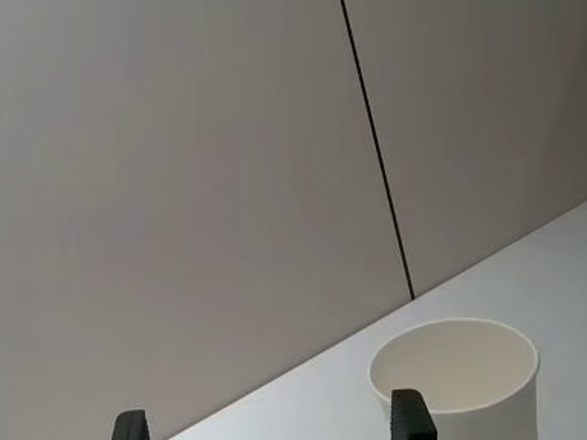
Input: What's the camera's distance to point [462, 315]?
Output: Approximately 23.0 in
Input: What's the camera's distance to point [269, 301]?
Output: Approximately 21.7 in
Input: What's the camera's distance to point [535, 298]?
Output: Approximately 23.0 in
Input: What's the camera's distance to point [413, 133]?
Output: Approximately 24.0 in
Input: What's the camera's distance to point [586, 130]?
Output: Approximately 29.1 in
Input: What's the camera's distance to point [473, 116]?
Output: Approximately 25.4 in
